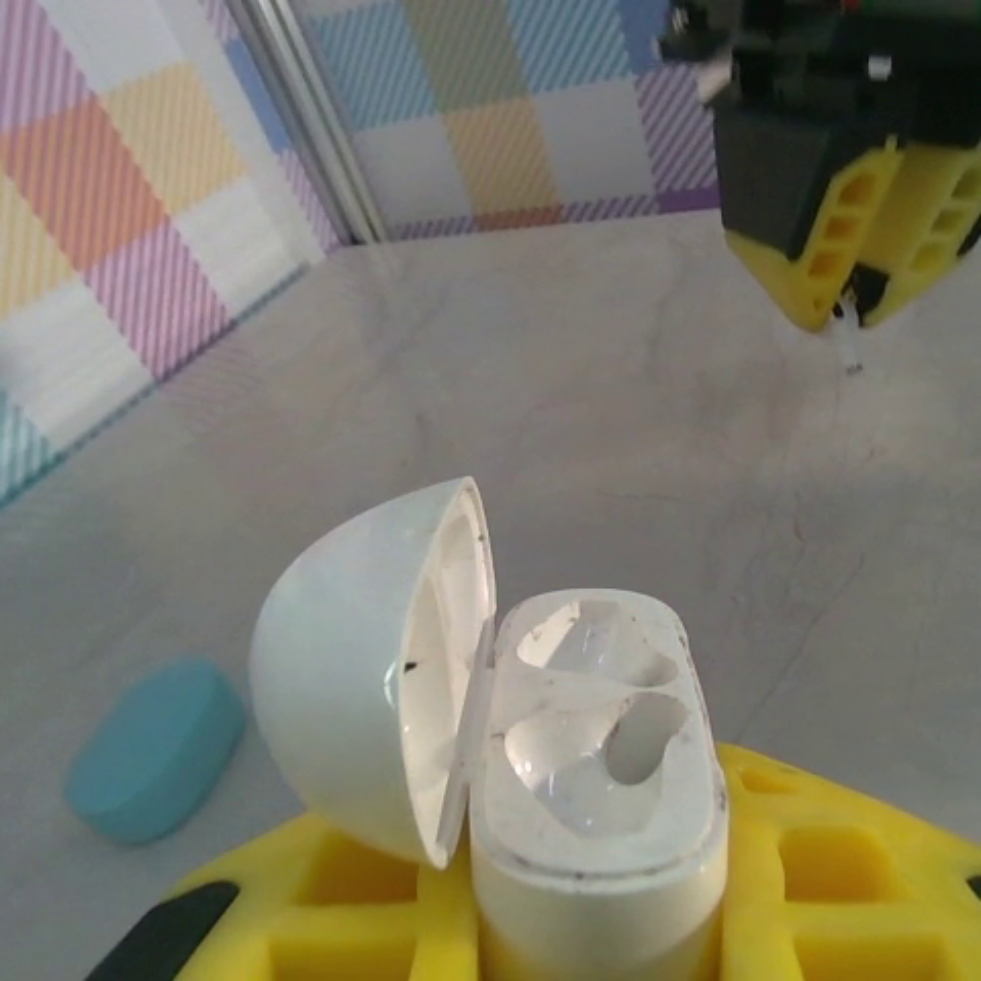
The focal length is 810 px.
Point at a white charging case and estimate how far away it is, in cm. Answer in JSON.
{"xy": [407, 716], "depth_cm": 6.1}
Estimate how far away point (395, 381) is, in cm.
46.6
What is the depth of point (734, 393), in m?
0.366
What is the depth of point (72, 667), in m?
0.335
